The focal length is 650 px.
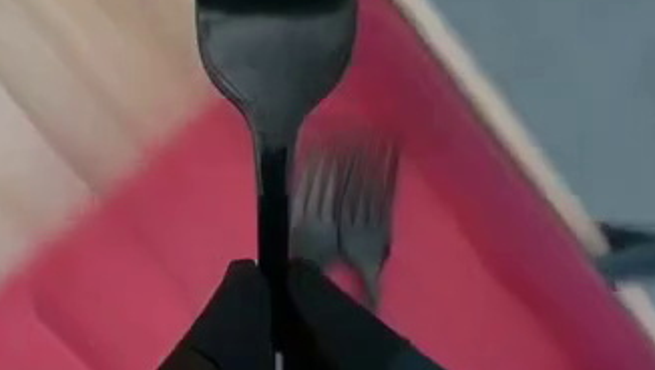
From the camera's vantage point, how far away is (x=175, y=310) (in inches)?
11.11

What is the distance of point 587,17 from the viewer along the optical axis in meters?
1.315

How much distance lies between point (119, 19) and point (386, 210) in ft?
0.486

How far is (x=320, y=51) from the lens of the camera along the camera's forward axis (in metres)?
0.099

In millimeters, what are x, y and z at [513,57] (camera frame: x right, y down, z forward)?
(333, -235, 1261)

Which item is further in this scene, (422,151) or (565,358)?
(565,358)

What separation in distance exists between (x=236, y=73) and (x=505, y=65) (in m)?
1.223

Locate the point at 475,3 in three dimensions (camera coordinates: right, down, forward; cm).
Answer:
(26.0, -33.0, 123.1)

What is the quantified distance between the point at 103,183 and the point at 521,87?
1.109m

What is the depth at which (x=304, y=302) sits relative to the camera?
0.088 m

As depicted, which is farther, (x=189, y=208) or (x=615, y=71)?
(x=615, y=71)

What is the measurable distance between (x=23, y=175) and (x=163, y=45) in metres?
0.083

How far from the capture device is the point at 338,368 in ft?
0.235

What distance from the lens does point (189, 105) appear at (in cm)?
28.1

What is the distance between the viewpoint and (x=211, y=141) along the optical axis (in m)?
0.285

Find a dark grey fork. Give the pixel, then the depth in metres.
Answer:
[278, 33], 0.097 metres

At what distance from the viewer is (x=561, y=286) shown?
0.295 metres

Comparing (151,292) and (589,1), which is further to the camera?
(589,1)
